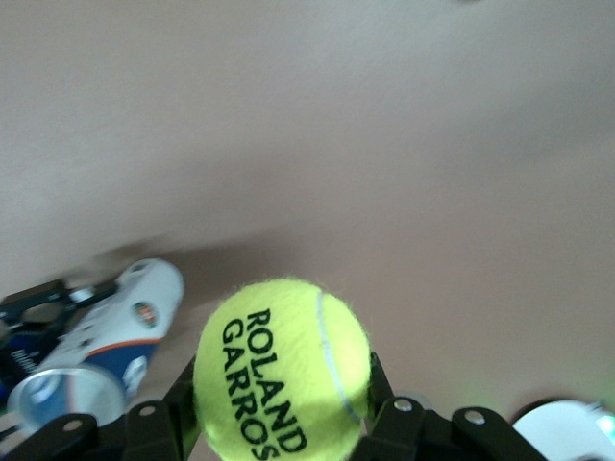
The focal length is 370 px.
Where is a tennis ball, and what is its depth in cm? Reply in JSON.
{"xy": [281, 379], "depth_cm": 11.1}
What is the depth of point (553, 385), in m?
0.560
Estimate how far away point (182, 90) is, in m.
0.390
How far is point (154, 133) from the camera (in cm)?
40.3
